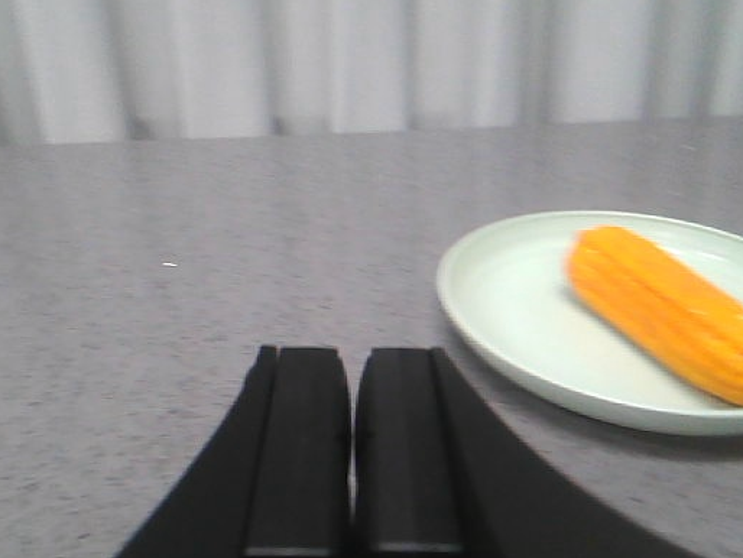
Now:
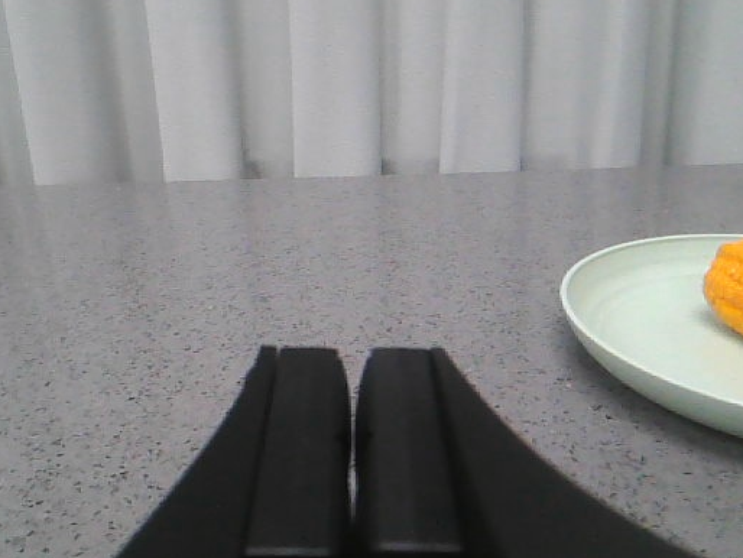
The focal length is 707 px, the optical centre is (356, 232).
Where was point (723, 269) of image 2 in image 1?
[582, 255]
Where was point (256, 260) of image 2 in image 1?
[150, 240]
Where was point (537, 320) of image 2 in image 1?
[420, 300]
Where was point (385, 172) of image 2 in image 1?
[277, 132]
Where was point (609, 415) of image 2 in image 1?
hidden
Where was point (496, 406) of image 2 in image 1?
hidden
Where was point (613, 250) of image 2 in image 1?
[489, 231]
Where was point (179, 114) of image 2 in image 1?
[58, 73]
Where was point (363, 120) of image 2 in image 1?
[254, 79]
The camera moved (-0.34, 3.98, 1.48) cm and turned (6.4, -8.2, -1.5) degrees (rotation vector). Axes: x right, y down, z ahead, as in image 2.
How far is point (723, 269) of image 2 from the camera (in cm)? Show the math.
In image 1: (582, 255)
Lens distortion: small
Without the rotation = (582, 255) rotated by (-6.4, 8.2, 1.5) degrees = (701, 346)
Parallax in y = 346 - 269 = 77 px
Pixels from centre = 346 - 232 = 114 px
Depth = (focal length · move down - pixels from centre · move ahead) / parallax = (707 · 3.98 - 114 · 1.48) / 77 = (2813.86 - 168.72) / 77 = 2645.14 / 77 = 34.4 cm
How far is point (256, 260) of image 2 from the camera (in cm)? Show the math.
In image 1: (150, 240)
Lens distortion: small
Without the rotation = (150, 240) rotated by (-6.4, 8.2, 1.5) degrees = (254, 314)
Parallax in y = 314 - 260 = 54 px
Pixels from centre = 314 - 232 = 82 px
Depth = (focal length · move down - pixels from centre · move ahead) / parallax = (707 · 3.98 - 82 · 1.48) / 54 = (2813.86 - 121.36) / 54 = 2692.5 / 54 = 49.9 cm
